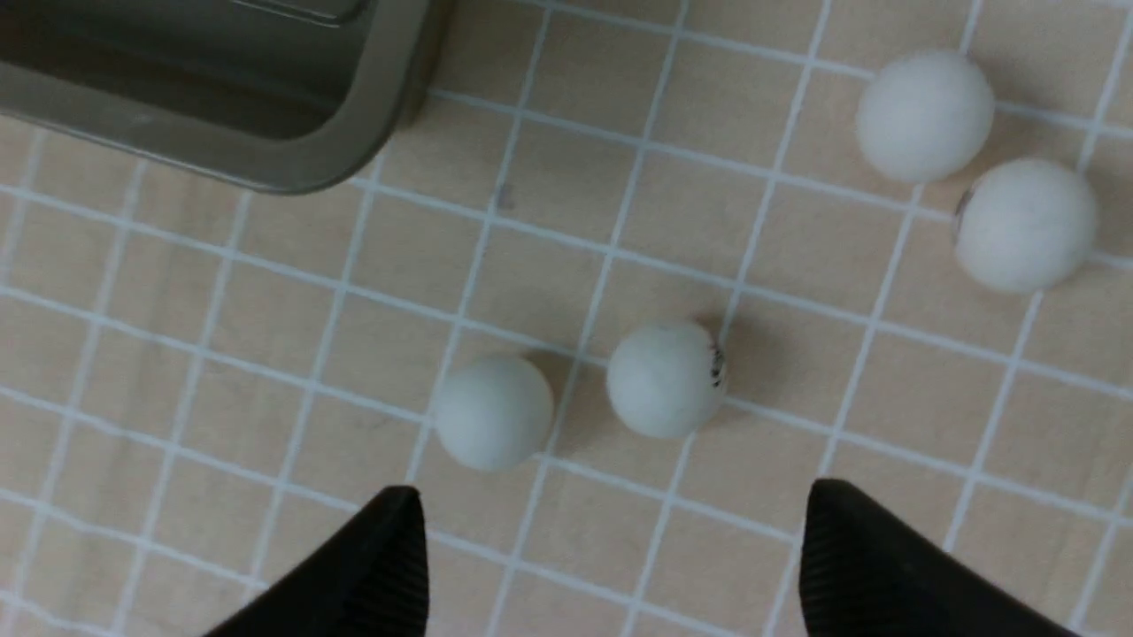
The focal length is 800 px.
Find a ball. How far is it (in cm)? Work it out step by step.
Position in the image: (926, 107)
Opposite edges: (896, 60), (953, 173)
Size in pixels = sqrt((953 - 896)^2 + (173 - 60)^2) = 127 px
Actual size ≈ 3.8 cm
Depth = focal length * actual size / size in pixels = 800 * 3.8 / 127 = 23.9 cm
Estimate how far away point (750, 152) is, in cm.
28.2
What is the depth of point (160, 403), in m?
0.32
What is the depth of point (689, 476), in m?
0.29
